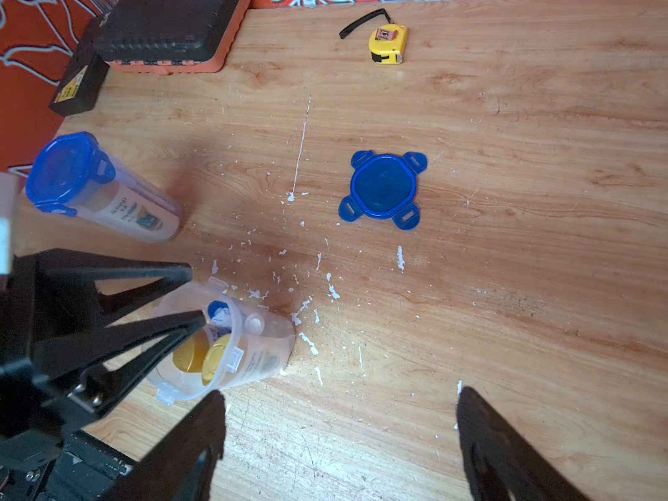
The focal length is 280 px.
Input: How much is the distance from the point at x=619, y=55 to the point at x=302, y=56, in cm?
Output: 45.2 cm.
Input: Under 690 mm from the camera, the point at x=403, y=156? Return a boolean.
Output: True
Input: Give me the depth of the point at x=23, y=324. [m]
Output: 0.150 m.
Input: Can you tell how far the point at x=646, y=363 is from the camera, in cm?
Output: 25.1 cm.
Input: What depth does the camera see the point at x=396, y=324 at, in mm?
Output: 315 mm.
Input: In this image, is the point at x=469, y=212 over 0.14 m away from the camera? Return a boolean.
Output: True
